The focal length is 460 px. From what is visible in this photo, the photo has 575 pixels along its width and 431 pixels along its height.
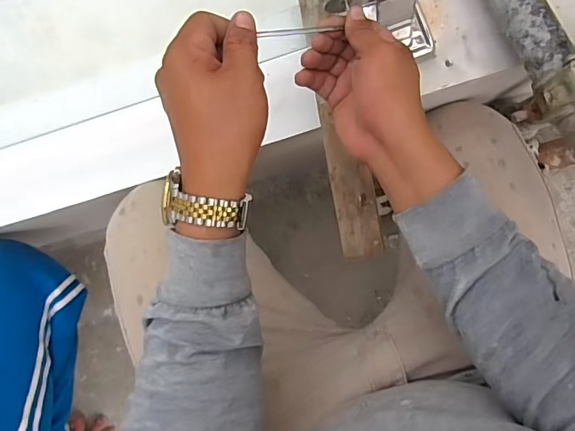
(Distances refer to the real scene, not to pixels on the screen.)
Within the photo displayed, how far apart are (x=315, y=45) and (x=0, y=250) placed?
523 millimetres

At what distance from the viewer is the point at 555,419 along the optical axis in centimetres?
32.0

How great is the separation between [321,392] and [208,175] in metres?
0.262

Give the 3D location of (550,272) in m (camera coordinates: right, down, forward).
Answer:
(0.187, 0.039, 0.324)

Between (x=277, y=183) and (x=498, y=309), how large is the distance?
56.0cm

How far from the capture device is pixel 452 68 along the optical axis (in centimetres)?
49.6

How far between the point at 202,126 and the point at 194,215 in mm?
58

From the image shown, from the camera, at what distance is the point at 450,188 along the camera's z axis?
33.2cm

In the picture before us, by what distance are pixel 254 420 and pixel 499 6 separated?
17.37 inches

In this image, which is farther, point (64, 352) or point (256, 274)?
point (64, 352)

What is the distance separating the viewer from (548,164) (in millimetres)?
683

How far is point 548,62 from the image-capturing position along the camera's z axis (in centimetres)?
41.7

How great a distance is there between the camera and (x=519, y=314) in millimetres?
319

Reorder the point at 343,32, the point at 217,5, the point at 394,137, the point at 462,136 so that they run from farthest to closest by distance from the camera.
the point at 217,5, the point at 462,136, the point at 343,32, the point at 394,137

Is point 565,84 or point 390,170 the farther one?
point 565,84

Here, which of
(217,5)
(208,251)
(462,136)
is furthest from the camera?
(217,5)

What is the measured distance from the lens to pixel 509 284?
0.320 m

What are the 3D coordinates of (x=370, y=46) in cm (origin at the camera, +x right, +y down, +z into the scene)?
(6.6, -13.2, 34.1)

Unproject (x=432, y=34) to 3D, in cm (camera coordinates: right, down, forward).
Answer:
(17.0, -21.1, 50.4)

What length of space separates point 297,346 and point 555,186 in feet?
1.753

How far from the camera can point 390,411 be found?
37.2cm

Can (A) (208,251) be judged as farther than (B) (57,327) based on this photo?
No

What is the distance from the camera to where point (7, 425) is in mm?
616
